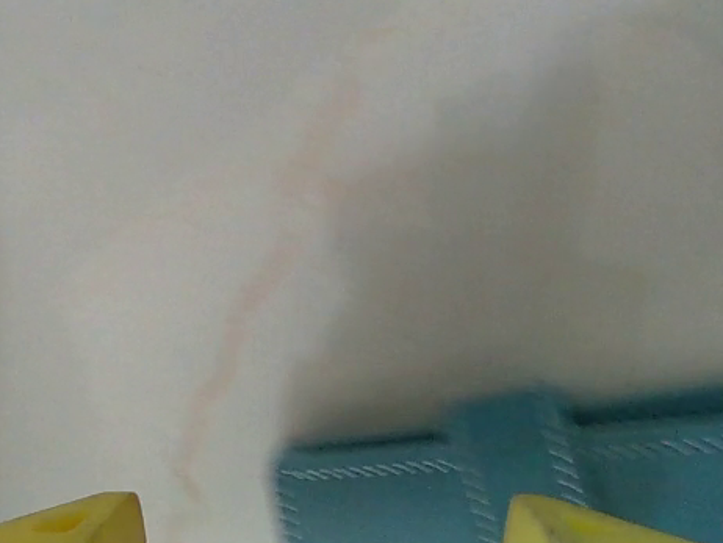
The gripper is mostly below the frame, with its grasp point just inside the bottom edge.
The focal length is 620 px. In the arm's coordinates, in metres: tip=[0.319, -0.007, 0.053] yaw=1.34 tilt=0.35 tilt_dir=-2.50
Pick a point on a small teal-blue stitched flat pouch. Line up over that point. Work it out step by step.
Small teal-blue stitched flat pouch: pixel (445, 539)
Spot straight below the gripper: (363, 440)
Error right in the picture ≈ 0.016 m
Error up in the picture ≈ -0.017 m
Picture right, in the arm's axes = (cos(yaw), sin(yaw)) = (cos(1.34), sin(1.34)) = (0.229, 0.973)
Picture up, in the arm's axes = (-sin(yaw), cos(yaw)) = (-0.973, 0.229)
Move = error right × picture right + error up × picture up = 0.016 × (0.229, 0.973) + (-0.017) × (-0.973, 0.229) = (0.020, 0.012) m
Goal = tip + move = (0.319, -0.007) + (0.020, 0.012) = (0.339, 0.005) m
Distance to move = √(0.020² + 0.012²) = 0.023 m
Already lined up (within 0.02 m)? 0.023 ≥ 0.02, so no
